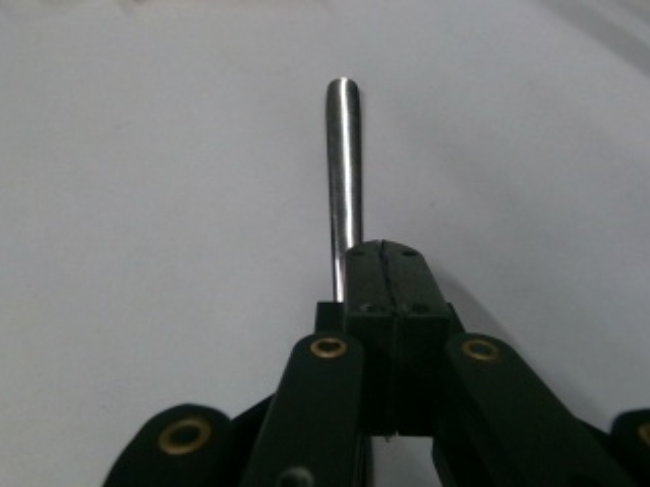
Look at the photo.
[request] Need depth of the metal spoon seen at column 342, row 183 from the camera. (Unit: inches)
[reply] 4.9
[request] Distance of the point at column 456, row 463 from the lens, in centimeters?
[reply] 6.6
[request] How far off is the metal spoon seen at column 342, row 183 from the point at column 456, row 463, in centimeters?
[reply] 7.8
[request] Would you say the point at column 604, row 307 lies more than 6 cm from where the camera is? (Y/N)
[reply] Y
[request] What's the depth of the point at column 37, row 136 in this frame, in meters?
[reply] 0.146
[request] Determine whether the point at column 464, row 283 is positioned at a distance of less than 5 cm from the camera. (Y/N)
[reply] N
